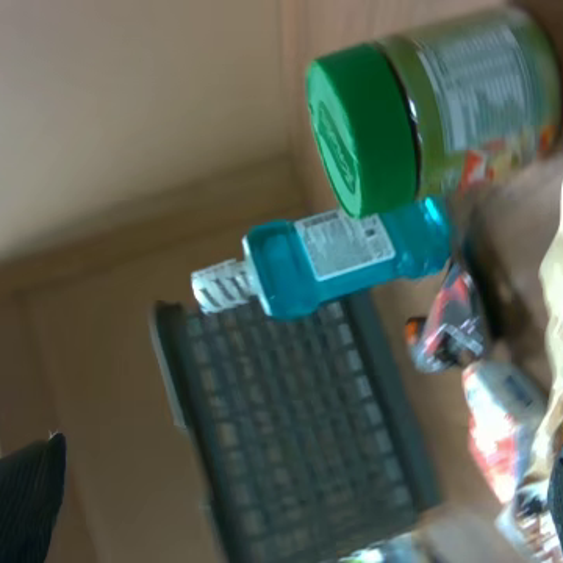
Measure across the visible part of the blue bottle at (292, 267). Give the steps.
True size ≈ 17.5 cm
Opposite edges: (192, 287), (449, 238)
Size in pixels = sqrt((449 - 192)^2 + (287 - 238)^2) = 262 px
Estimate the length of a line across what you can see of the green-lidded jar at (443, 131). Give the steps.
True size ≈ 5.9 cm
Opposite edges: (416, 30), (459, 187)
Size in pixels = sqrt((459 - 416)^2 + (187 - 30)^2) = 163 px
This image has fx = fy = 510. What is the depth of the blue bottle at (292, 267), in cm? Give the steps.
Distance from the camera = focal length * true size / size in pixels = 510 * 17.5 / 262 = 34.1 cm
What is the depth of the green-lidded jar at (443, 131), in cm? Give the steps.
Distance from the camera = focal length * true size / size in pixels = 510 * 5.9 / 163 = 18.5 cm
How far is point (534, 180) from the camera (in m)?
0.227
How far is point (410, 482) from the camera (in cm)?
65.4
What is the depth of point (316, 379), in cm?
65.7
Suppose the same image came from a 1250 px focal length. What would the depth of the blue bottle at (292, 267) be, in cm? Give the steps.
Distance from the camera = focal length * true size / size in pixels = 1250 * 17.5 / 262 = 83.5 cm
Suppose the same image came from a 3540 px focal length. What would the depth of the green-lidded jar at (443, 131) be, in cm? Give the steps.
Distance from the camera = focal length * true size / size in pixels = 3540 * 5.9 / 163 = 128.1 cm
